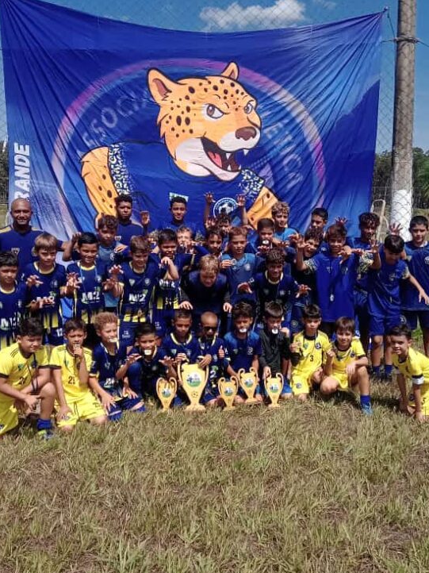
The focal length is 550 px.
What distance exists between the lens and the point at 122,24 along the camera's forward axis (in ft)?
21.3

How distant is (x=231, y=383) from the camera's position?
532cm

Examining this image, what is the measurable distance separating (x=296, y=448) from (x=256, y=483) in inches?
25.0

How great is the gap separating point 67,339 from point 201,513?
216 cm

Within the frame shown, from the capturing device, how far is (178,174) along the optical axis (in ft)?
22.0

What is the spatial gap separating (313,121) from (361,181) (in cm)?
97

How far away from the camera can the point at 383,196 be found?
7814 millimetres

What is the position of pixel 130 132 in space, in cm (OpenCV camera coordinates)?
(-102, -188, 654)

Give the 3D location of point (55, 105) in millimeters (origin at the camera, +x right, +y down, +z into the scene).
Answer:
(-1843, -2099, 6250)

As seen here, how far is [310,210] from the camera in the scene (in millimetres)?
6899

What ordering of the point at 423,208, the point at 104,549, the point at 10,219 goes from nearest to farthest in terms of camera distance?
the point at 104,549 < the point at 10,219 < the point at 423,208

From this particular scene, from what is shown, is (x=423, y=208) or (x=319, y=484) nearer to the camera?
(x=319, y=484)

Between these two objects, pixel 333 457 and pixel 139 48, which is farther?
pixel 139 48

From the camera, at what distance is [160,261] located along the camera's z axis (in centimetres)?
554

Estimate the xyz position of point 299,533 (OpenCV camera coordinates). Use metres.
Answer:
(0.48, 1.40, 3.19)

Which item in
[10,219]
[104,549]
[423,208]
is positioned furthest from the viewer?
[423,208]

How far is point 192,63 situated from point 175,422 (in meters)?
4.37

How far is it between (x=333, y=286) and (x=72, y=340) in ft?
9.03

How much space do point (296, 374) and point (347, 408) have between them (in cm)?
67

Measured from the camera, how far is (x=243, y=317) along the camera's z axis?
535 centimetres

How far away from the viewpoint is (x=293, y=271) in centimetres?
587

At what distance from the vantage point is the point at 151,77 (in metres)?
6.56

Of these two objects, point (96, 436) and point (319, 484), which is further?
point (96, 436)
